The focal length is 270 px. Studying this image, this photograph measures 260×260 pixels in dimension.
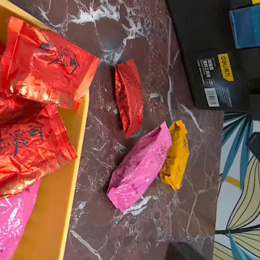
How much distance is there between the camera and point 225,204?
0.852m

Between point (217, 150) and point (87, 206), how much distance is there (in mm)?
492

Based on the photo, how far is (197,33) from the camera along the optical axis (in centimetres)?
56.4

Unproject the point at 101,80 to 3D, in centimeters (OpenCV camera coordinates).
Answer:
(-4.2, -6.6, 39.6)

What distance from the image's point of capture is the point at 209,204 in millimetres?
759

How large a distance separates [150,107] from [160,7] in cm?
18.0

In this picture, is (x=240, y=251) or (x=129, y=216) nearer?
(x=129, y=216)

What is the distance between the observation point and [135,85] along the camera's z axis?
42.4 cm

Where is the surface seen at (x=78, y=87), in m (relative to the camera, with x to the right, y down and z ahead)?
(-0.047, -0.036, 0.251)

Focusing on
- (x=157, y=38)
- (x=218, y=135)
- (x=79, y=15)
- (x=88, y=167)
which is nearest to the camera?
(x=79, y=15)

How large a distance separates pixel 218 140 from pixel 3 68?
68.7cm

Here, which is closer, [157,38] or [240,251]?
[157,38]

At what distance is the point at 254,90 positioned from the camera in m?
0.588

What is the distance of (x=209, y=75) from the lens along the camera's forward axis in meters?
0.608

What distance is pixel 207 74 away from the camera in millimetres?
609

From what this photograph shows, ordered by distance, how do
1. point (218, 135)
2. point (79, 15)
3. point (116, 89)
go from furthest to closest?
1. point (218, 135)
2. point (116, 89)
3. point (79, 15)

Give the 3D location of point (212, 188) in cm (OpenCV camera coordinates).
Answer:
(17.5, 12.6, 77.1)

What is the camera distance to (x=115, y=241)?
43.7 centimetres

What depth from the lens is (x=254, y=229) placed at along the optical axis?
814 mm

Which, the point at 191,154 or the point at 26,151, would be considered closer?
the point at 26,151

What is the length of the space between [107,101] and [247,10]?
26.3cm

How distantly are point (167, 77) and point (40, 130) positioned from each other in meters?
0.378

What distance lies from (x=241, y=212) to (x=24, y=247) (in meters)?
0.680
